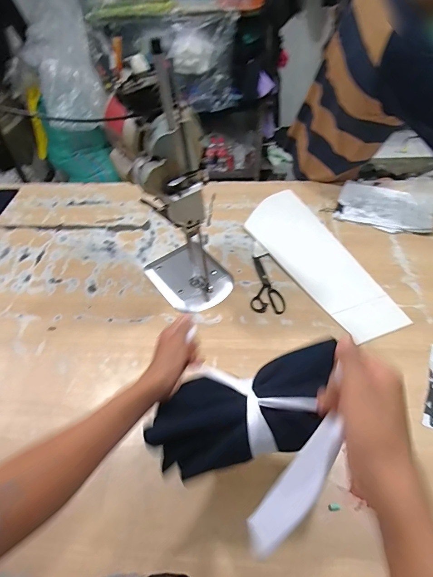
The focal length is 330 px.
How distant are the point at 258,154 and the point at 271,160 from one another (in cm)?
10.1

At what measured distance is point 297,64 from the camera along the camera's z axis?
1.943m

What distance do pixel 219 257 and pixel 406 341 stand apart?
21.66 inches

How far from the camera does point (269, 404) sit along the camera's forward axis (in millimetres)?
455

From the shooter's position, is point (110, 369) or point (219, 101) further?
point (219, 101)

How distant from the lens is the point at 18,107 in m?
2.164

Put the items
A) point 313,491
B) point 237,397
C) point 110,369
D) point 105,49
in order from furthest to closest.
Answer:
point 105,49 → point 110,369 → point 237,397 → point 313,491

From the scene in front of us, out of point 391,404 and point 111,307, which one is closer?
point 391,404

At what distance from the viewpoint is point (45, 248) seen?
1094mm

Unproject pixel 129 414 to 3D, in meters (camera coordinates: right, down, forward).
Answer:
(-0.127, 0.184, 0.483)

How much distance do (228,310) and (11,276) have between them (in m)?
0.682

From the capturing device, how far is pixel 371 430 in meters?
0.264

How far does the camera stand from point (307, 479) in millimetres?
368

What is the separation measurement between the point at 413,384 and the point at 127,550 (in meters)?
0.658

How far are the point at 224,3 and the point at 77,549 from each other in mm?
2037

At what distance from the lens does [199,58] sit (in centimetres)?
170.2

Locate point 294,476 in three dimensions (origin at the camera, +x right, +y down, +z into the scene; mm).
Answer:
(91, 219, 386)

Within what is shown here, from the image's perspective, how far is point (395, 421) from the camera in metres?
0.267

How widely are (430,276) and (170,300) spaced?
0.726m

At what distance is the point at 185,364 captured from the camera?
534 millimetres

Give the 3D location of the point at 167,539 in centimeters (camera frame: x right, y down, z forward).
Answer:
(-8.7, 44.4, 58.6)

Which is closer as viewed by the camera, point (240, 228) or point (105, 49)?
point (240, 228)

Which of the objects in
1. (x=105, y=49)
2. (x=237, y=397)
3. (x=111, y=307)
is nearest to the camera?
(x=237, y=397)
